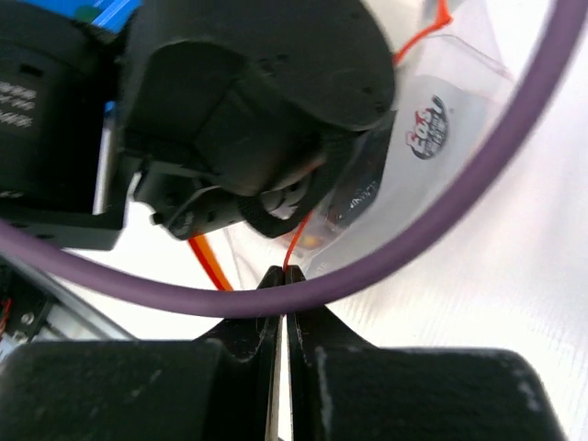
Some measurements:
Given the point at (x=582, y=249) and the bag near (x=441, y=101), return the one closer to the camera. point at (x=582, y=249)
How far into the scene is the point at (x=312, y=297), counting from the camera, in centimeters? 9.1
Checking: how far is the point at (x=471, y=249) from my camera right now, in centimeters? 29.4
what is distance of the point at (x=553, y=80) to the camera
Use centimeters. 7.4
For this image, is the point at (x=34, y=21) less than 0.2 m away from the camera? yes
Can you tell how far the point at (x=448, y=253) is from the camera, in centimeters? 29.9
